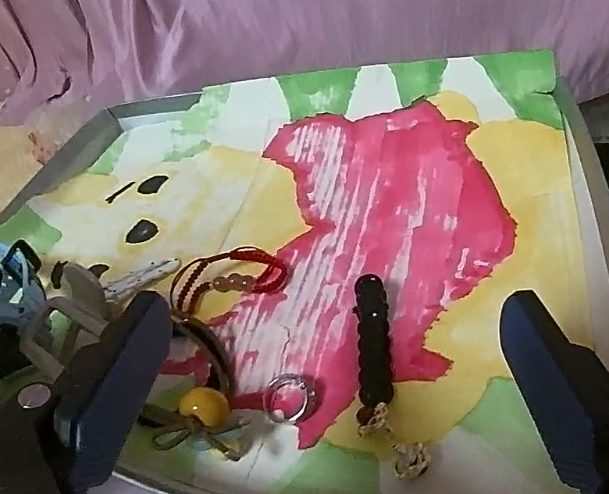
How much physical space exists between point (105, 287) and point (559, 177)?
249mm

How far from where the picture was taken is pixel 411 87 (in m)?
0.274

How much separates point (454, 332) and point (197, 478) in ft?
0.381

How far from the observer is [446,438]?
155mm

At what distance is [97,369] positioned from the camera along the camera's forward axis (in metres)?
0.084

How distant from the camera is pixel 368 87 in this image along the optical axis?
11.20 inches

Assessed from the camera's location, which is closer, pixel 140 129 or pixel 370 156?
pixel 370 156

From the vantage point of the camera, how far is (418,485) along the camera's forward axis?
0.146 meters

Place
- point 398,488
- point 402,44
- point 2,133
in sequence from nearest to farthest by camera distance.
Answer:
point 398,488, point 402,44, point 2,133

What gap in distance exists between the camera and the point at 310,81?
0.984 feet

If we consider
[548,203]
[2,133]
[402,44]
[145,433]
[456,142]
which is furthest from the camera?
[2,133]

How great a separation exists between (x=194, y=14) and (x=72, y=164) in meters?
0.608

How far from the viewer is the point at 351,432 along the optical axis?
0.168 meters

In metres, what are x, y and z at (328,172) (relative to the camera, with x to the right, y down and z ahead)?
(0.014, -0.043, 0.277)

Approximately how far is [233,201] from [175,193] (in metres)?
0.046

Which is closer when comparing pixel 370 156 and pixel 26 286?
pixel 26 286

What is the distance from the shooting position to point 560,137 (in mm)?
228

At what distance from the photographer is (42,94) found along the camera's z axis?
141.8 centimetres

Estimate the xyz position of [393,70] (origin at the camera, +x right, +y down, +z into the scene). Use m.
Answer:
(0.055, -0.108, 0.278)

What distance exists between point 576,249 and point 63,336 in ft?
0.826

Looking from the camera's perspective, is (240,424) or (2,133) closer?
(240,424)

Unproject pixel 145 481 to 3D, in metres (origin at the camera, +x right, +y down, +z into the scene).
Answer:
(-0.053, 0.080, 0.142)

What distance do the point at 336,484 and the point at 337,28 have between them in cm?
82.8
